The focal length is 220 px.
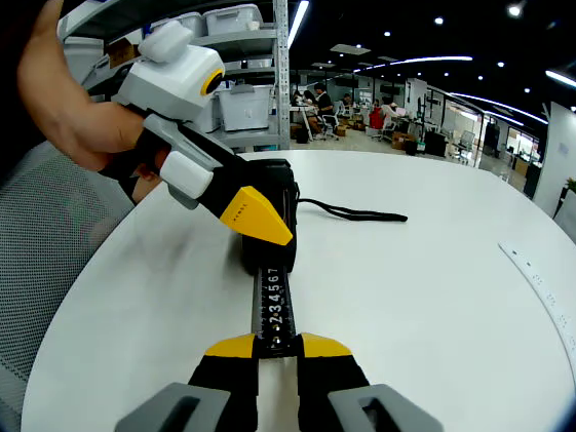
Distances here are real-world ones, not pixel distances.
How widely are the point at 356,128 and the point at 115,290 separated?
6114 mm

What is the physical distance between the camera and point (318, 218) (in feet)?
0.869

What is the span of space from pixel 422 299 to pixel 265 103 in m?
1.175

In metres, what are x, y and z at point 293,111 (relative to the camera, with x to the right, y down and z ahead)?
(0.111, -2.049, 3.907)

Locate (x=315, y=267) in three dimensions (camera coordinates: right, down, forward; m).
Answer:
(0.025, 0.046, 0.191)

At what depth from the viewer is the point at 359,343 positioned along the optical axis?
0.124 meters

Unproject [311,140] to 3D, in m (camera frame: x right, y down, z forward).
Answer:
(0.473, -1.519, 4.147)

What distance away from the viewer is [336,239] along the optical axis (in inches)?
8.90

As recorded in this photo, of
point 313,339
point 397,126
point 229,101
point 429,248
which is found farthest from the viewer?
point 397,126

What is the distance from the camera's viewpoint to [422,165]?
51.3 centimetres

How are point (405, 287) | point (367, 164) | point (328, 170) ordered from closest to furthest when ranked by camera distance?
point (405, 287), point (328, 170), point (367, 164)

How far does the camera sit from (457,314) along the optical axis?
131 mm

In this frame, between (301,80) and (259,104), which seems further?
(301,80)

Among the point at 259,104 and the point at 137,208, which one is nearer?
the point at 137,208

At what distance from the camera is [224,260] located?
198 millimetres

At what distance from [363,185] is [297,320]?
0.927 ft

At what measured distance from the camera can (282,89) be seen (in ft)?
2.910

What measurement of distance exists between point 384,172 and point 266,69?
1.923 m

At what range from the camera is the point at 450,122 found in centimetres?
430.0

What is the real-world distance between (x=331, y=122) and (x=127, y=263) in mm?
4806

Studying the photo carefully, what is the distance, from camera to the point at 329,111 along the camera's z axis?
4.240 meters

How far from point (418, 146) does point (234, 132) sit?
164.24 inches

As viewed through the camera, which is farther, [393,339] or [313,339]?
[393,339]
